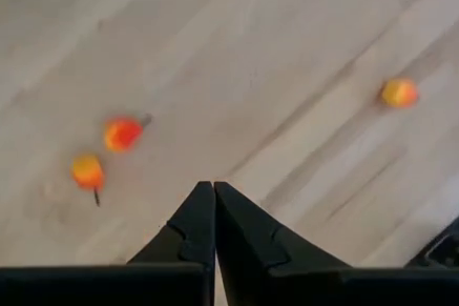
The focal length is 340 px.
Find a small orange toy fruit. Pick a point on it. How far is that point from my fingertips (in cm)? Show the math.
Where the fingertips would meet: pixel (210, 193), depth ≈ 11.0 cm
Small orange toy fruit: pixel (399, 92), depth ≈ 34.7 cm
Ahead = object depth − fingertip depth = 34.7 − 11.0 = 23.7 cm
Right of the fingertips ≈ 21.7 cm
Down from the fingertips ≈ -6.2 cm
Straight-line distance = √(ahead² + right² + down²) = √(23.7² + 21.7² + (-6.2)²) = 32.7 cm
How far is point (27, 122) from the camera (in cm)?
32.0
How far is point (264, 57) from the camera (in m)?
0.343
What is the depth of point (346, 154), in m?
0.370
